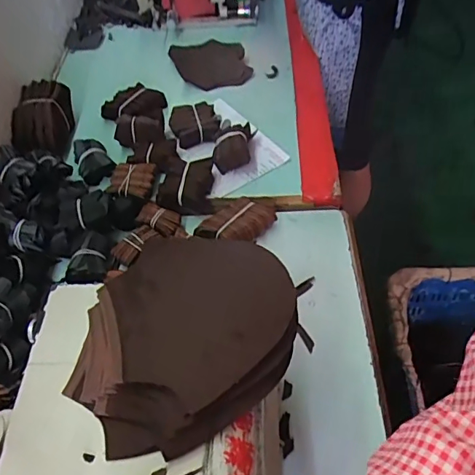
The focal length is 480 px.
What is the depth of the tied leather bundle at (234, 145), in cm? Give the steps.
Edge pixels: (247, 122), (222, 174)
Actual size: about 9.6 cm
Size in pixels = sqrt((247 - 222)^2 + (174 - 122)^2) = 58 px
Depth = focal length * actual size / size in pixels = 480 * 9.6 / 58 = 79.4 cm
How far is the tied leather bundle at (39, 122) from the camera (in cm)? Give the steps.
Edge pixels: (43, 79), (43, 150)
Actual size: about 12.3 cm
Size in pixels = 150 - 79 = 71 px
Depth = focal length * actual size / size in pixels = 480 * 12.3 / 71 = 83.2 cm
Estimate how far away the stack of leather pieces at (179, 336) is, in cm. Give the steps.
Edge pixels: (79, 355), (292, 354)
Actual size: about 19.9 cm
Size in pixels = sqrt((292 - 79)^2 + (355 - 354)^2) = 213 px
Depth = focal length * actual size / size in pixels = 480 * 19.9 / 213 = 44.8 cm
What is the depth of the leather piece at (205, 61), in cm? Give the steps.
Edge pixels: (171, 60), (244, 49)
Actual size: about 14.4 cm
Size in pixels = sqrt((244 - 171)^2 + (60 - 49)^2) = 74 px
Depth = focal length * actual size / size in pixels = 480 * 14.4 / 74 = 93.4 cm
